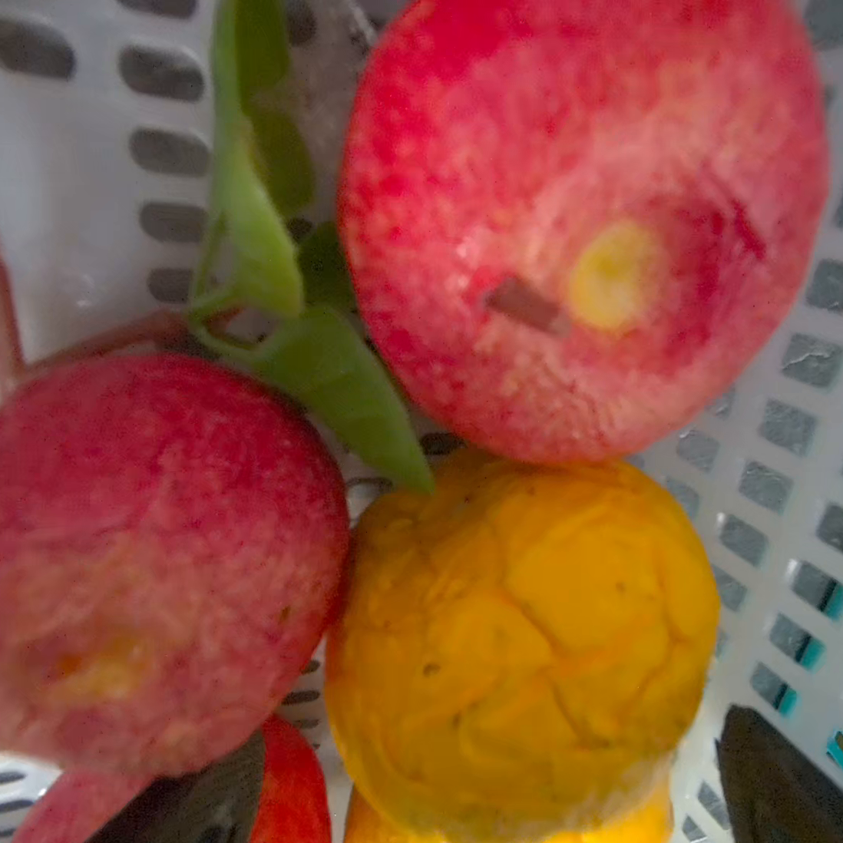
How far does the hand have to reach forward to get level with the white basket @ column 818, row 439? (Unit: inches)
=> The remaining forward travel before the fingers are even with the white basket @ column 818, row 439 is 0.4 inches.
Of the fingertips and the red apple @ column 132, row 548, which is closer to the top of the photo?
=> The red apple @ column 132, row 548 is nearer the top of the photo than the fingertips.
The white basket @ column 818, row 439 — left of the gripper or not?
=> no
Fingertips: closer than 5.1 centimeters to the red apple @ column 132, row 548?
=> no
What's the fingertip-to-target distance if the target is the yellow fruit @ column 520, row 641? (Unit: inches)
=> Right now, the yellow fruit @ column 520, row 641 is 1.5 inches from the gripper tips.
